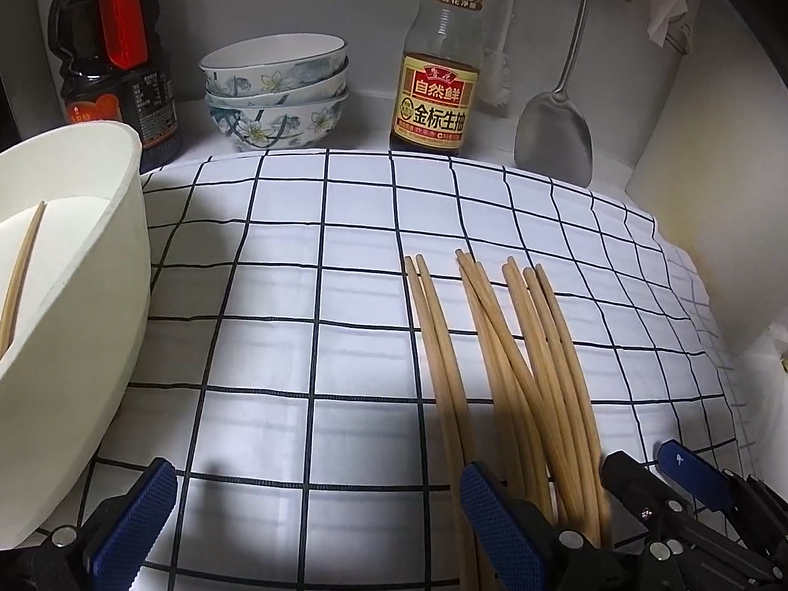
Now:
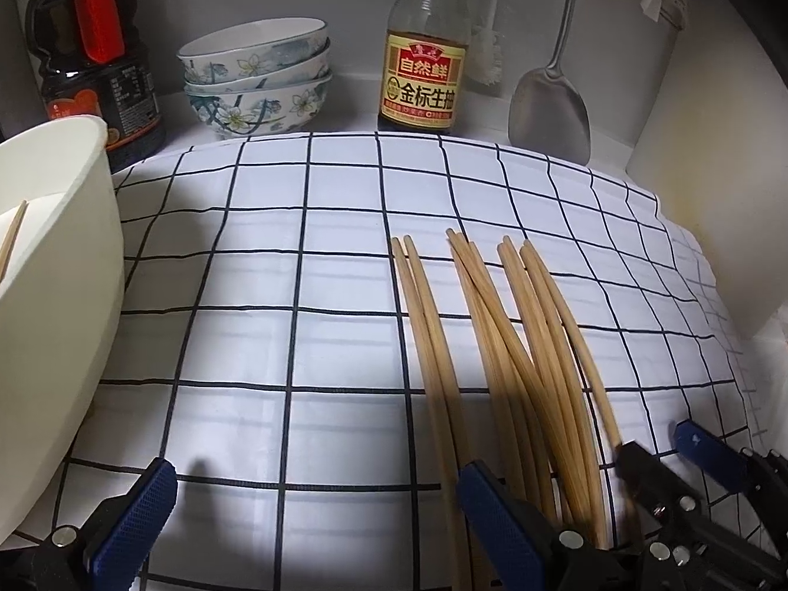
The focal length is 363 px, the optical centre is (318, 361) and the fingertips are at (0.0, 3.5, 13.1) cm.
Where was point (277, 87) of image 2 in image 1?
[297, 104]
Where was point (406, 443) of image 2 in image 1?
[418, 448]
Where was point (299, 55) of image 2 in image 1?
[320, 73]
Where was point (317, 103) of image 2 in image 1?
[333, 120]
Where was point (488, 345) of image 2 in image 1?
[493, 360]
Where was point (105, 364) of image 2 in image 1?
[134, 368]
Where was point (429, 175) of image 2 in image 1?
[440, 196]
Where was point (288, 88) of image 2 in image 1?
[308, 105]
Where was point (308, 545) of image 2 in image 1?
[326, 540]
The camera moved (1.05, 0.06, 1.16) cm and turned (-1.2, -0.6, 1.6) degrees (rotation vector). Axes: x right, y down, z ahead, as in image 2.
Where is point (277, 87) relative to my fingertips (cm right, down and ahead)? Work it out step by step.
Match in image 1: (297, 104)
Lens distortion: too large to triangulate
Depth ≈ 19.4 cm
Right of the camera ≈ -2.8 cm
Down from the camera ≈ -18.7 cm
Offset = (right, down, depth) − fingertips = (-2.8, -18.7, 19.4) − (0.0, 3.5, 13.1) = (-2.8, -22.2, 6.3) cm
Is that point where the fingertips would close? no
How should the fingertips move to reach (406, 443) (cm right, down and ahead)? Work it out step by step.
Match in image 1: (418, 448)
Lens distortion: too large to triangulate
Depth ≈ 13.1 cm
Right of the camera ≈ 3.3 cm
Down from the camera ≈ 3.1 cm
Offset = (right, down, depth) − fingertips = (3.3, 3.1, 13.1) − (0.0, 3.5, 13.1) = (3.3, -0.4, 0.0) cm
Is that point where the fingertips would close? maybe
